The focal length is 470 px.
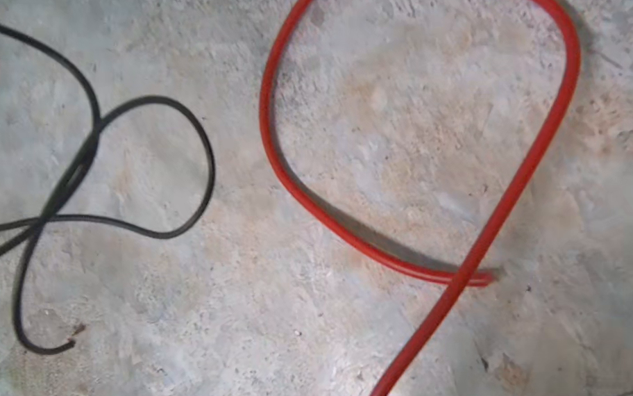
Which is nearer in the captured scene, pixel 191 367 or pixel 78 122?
pixel 191 367

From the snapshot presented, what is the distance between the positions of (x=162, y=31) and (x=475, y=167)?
13.0 centimetres

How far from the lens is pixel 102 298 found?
0.606 ft

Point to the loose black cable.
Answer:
[203, 157]

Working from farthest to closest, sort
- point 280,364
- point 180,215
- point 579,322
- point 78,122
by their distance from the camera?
point 78,122, point 180,215, point 280,364, point 579,322

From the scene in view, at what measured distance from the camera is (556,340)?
9.7cm

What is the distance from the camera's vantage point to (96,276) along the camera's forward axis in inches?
7.43

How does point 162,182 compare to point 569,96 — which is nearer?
point 569,96

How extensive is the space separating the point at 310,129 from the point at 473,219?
57 mm

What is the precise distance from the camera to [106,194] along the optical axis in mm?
192

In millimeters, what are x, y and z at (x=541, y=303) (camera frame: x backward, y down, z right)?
(-100, 23, 52)

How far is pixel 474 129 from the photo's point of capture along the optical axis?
0.384ft

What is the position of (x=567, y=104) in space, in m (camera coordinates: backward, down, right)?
(-0.103, -0.020, 0.058)

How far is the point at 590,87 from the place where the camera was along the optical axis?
10.3 cm

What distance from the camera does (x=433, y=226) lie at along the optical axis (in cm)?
11.8

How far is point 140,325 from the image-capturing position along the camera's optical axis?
0.172m

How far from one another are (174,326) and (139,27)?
107mm

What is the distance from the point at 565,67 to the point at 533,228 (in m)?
0.036
